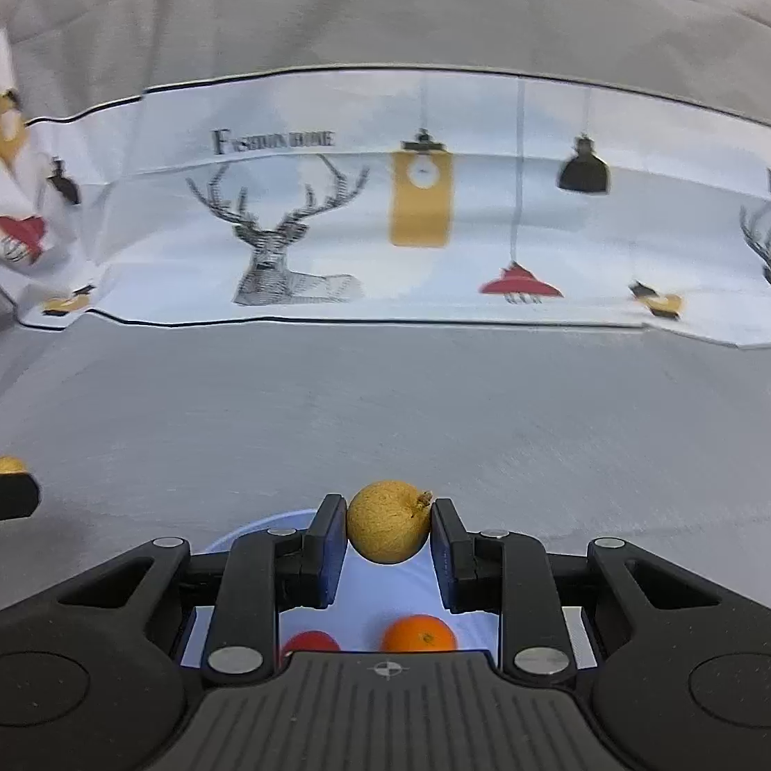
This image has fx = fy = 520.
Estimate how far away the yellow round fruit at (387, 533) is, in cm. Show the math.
Physical span: about 2.2 cm
Edge pixels: (385, 563), (391, 480)
Span in pixels = sqrt((391 - 385)^2 + (563 - 480)^2) = 83 px
Distance = focal length * physical span / span in pixels = 520 * 2.2 / 83 = 13.8 cm
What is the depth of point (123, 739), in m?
0.040
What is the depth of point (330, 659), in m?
0.058
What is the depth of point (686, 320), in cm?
44.3
